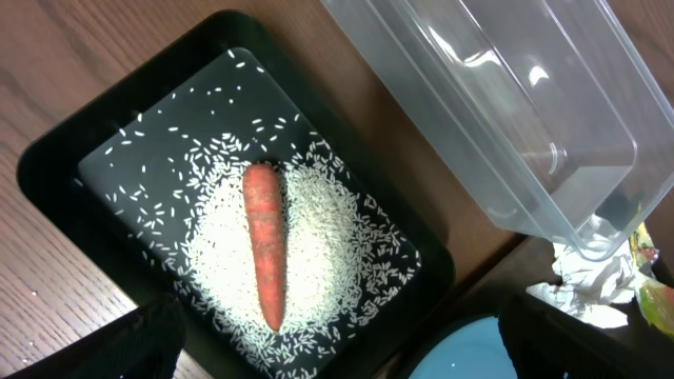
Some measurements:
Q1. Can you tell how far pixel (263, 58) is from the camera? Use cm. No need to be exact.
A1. ~27cm.

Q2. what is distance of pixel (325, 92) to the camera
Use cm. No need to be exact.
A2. ~29cm.

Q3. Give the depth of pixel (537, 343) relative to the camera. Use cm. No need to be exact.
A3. ~8cm.

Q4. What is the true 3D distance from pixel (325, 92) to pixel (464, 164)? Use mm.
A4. ~133mm.

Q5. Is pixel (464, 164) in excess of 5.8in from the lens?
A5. Yes.

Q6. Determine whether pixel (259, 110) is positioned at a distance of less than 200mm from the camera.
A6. No.

